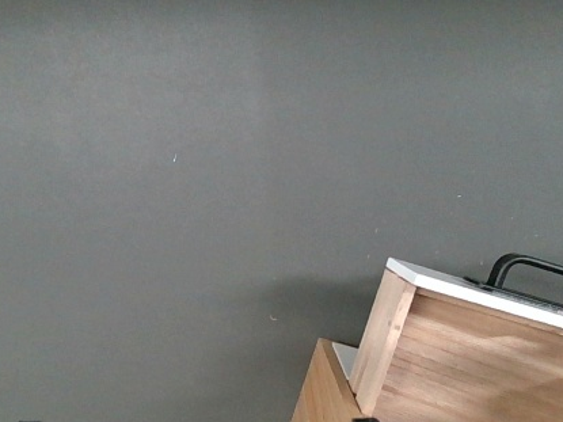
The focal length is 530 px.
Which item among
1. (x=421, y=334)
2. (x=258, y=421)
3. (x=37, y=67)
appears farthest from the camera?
(x=258, y=421)

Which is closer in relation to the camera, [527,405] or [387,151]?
[527,405]

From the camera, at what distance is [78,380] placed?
579 mm

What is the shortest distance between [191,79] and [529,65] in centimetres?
35.0

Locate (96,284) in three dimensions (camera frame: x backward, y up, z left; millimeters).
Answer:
(-572, -82, 208)

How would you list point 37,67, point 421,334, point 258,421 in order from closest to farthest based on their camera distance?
point 421,334, point 37,67, point 258,421

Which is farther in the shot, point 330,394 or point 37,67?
point 37,67

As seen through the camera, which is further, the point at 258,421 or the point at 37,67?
the point at 258,421

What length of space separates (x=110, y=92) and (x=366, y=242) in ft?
1.046

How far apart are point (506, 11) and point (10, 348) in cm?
65.0

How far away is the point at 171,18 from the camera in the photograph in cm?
55.4

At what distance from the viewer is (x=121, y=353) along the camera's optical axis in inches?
22.81

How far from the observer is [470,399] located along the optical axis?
474 millimetres

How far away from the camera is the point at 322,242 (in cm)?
58.1

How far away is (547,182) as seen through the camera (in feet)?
1.934

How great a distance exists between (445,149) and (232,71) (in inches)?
9.44

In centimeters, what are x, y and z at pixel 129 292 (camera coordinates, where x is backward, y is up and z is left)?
(-57.4, -9.1, 17.1)

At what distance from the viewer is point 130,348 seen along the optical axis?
579mm

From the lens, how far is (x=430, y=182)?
0.583 m

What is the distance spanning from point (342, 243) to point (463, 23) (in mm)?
256

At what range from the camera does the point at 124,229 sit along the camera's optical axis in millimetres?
568

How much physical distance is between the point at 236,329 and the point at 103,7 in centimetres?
37.2

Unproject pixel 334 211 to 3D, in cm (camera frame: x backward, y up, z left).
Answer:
(-57.9, -0.1, -5.6)
